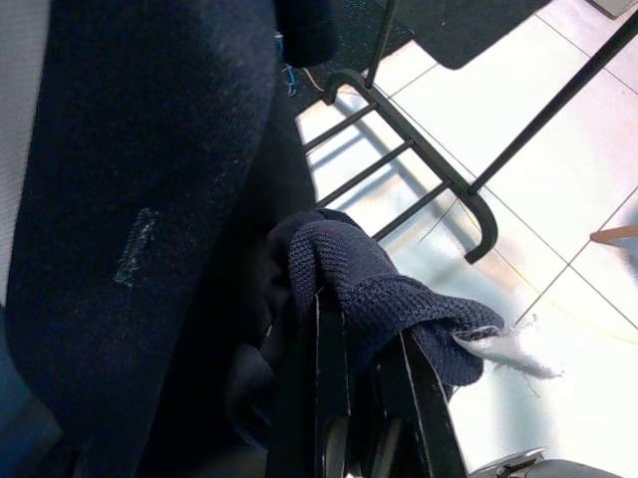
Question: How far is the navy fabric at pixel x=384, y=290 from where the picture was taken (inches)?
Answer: It's about 3.3 in away.

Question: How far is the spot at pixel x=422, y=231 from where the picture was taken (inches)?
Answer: It's about 33.4 in away.

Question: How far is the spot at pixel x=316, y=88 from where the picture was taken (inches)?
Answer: It's about 36.0 in away.

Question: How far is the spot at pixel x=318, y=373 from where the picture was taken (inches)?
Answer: It's about 2.8 in away.

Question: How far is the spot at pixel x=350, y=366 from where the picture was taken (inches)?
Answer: It's about 3.1 in away.

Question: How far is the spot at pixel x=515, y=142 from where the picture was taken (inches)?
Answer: It's about 24.3 in away.

